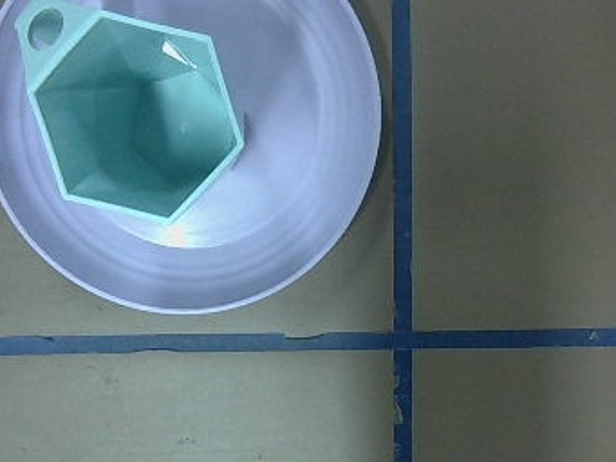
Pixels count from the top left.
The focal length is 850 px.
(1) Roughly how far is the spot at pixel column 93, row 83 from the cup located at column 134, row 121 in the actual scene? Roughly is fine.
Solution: approximately 6 cm
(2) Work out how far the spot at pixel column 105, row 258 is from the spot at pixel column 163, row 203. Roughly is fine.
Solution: approximately 7 cm
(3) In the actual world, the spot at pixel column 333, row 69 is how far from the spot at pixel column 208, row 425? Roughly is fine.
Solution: approximately 21 cm
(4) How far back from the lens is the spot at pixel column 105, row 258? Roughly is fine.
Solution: approximately 45 cm
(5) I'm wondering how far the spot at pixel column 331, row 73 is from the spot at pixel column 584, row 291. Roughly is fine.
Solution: approximately 18 cm
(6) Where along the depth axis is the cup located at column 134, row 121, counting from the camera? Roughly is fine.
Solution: approximately 45 cm
